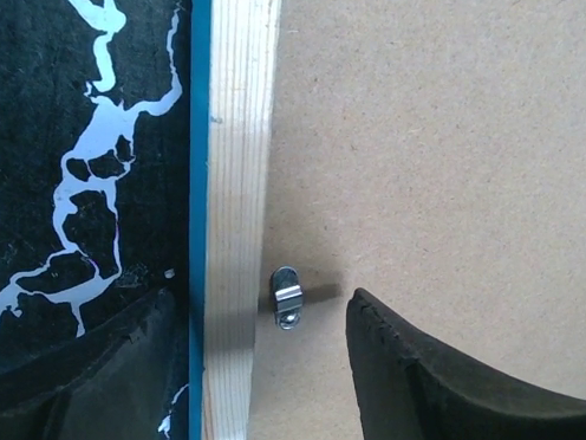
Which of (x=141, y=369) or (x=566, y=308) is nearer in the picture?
(x=141, y=369)

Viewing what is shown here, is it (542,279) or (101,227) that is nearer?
(101,227)

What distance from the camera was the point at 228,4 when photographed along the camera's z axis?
99 mm

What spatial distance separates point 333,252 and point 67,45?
0.086m

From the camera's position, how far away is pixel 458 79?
0.137m

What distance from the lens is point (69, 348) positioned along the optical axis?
9.4cm

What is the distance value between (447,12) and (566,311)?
13.5cm

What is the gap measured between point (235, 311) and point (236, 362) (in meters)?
0.018

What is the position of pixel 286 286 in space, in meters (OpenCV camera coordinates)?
(-0.002, 0.019, 0.143)

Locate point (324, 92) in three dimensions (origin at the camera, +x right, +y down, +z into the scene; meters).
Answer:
(0.007, -0.030, 0.124)

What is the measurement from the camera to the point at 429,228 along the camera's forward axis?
0.514ft

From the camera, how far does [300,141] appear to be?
0.128 metres

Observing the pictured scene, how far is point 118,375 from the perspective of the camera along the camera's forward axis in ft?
0.301

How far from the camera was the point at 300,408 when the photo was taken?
173mm

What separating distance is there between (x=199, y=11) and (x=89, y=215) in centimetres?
5.8

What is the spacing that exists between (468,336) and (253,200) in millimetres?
111

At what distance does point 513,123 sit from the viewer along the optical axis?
5.91 inches

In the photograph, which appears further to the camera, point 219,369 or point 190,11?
point 219,369

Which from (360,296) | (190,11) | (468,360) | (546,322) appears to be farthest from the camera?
(546,322)

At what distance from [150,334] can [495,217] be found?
11.2 centimetres

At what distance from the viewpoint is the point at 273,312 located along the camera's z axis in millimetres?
150

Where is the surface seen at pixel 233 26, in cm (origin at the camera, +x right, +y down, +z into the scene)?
(-1.2, -3.8, 10.1)

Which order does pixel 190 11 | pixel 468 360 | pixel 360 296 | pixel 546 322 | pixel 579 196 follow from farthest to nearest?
pixel 546 322, pixel 579 196, pixel 360 296, pixel 190 11, pixel 468 360
